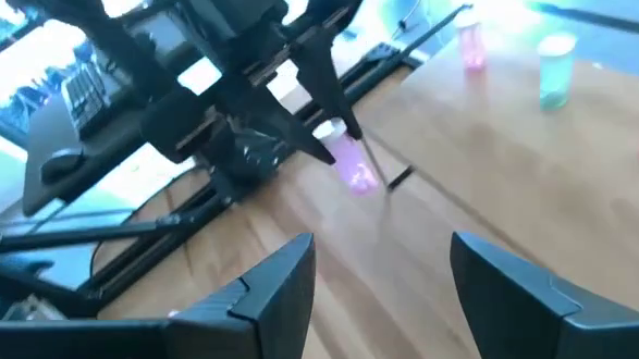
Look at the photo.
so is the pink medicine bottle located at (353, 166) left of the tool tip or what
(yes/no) Yes
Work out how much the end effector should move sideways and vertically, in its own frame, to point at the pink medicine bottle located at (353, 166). Left 1.3 cm; down 3.1 cm
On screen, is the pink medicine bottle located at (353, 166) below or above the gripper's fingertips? Above
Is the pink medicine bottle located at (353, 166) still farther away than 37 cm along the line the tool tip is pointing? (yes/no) No
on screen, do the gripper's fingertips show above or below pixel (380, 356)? Above
